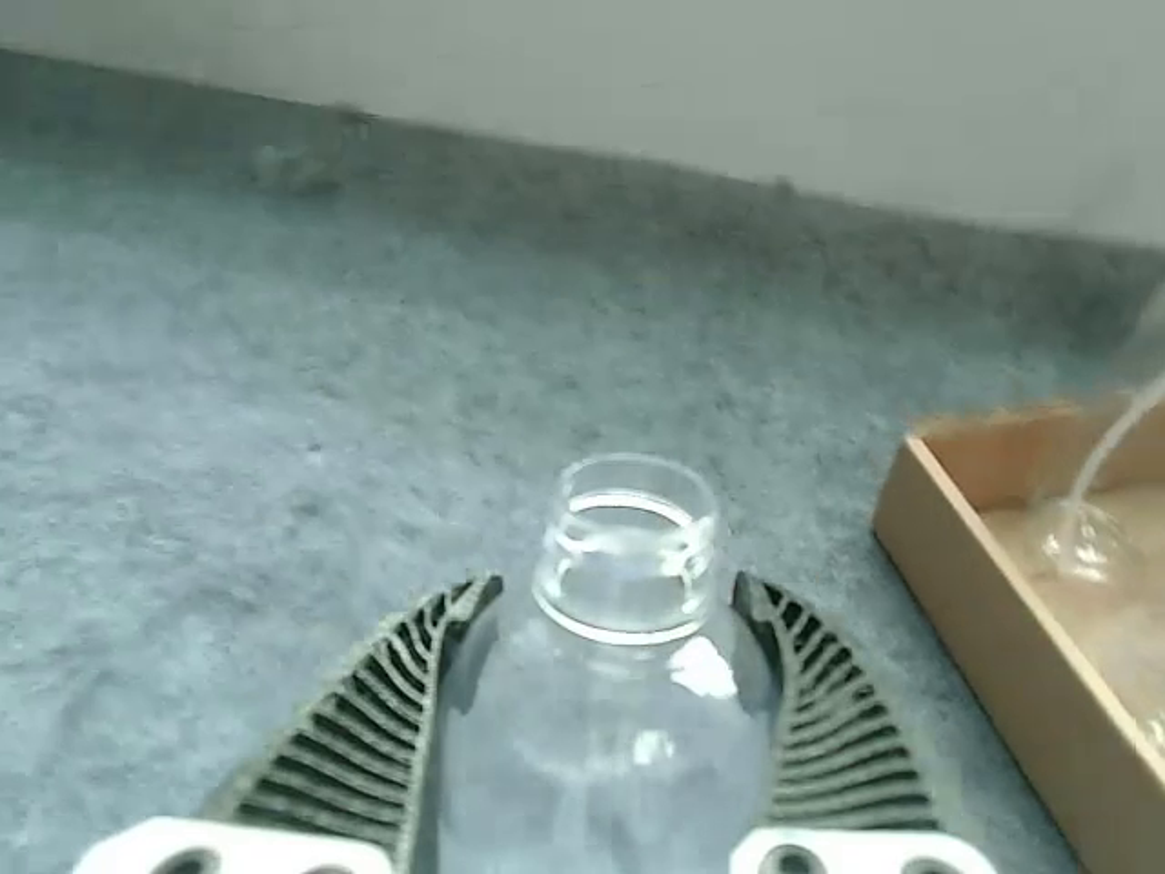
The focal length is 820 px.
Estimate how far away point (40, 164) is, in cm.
40.9
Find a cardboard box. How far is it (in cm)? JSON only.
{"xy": [1025, 629], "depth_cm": 20.5}
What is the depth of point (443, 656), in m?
0.11
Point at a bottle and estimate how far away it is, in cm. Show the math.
Location: (621, 654)
Edge pixels: (448, 664), (767, 664)
Apparent size = 767 − 448 = 319 px
Physical size ≈ 4.1 cm
Distance = focal length × physical size ÷ apparent size = 820 × 4.1 ÷ 319 = 10.5 cm
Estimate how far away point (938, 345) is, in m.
0.35
